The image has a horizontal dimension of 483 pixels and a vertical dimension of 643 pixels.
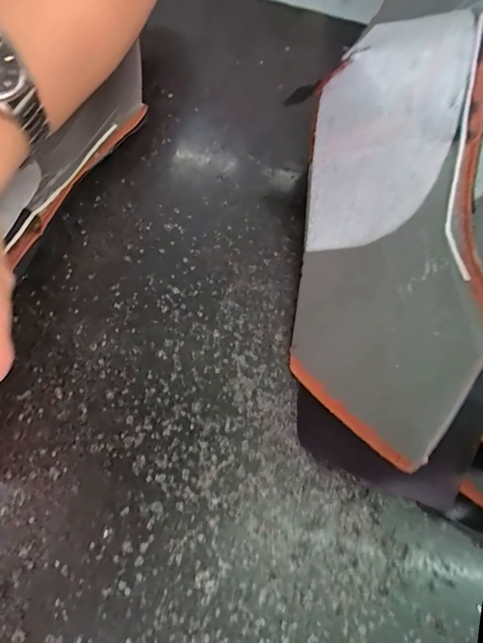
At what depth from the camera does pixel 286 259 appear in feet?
0.661

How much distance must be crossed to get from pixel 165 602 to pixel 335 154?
0.645ft

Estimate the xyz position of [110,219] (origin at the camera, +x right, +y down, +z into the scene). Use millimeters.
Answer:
(-69, -54, 202)

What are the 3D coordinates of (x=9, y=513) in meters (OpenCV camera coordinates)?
(-0.087, 0.072, 0.147)

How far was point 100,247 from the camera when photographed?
0.194m

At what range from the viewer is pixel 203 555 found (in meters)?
0.148

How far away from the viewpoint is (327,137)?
18.6 centimetres

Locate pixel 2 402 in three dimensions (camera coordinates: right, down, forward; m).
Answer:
(-0.100, 0.034, 0.162)

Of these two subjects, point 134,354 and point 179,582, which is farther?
point 134,354

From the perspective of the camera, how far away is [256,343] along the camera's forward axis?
0.599 feet

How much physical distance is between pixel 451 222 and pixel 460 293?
0.031 m

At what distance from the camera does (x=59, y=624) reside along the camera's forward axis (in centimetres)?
13.6

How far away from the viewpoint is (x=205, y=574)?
0.479ft

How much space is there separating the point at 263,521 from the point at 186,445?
0.042 metres

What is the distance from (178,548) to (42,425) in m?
0.072

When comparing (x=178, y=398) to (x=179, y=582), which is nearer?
(x=179, y=582)

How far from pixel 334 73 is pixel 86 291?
15.4 centimetres

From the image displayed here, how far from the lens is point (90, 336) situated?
176mm

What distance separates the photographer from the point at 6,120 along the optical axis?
0.473ft

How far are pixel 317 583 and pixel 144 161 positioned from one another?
0.707ft
